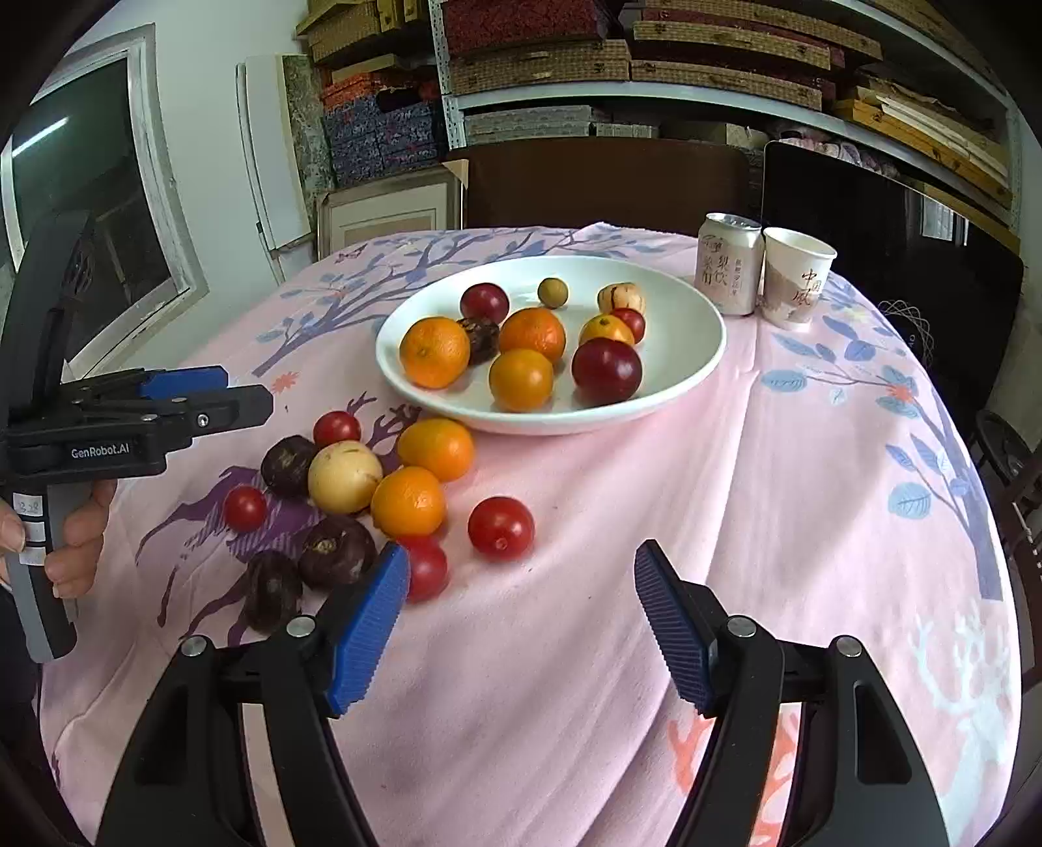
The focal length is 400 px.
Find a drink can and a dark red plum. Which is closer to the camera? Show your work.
Drink can: at (729, 264), depth ~ 29.3 cm
Dark red plum: at (606, 370), depth ~ 21.4 cm
Depths: 21.4 < 29.3
Closer to the camera: dark red plum
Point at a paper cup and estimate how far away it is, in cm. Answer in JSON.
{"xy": [795, 277], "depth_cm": 26.4}
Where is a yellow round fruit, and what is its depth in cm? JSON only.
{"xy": [344, 476], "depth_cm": 19.0}
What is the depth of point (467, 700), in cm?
13.3
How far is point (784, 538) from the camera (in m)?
0.16
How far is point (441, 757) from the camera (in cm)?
11.5
